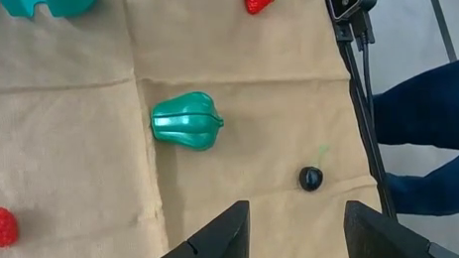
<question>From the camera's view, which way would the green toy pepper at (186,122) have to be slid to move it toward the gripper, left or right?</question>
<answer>right</answer>
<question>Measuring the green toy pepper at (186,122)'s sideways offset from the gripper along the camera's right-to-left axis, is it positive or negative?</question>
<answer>positive</answer>
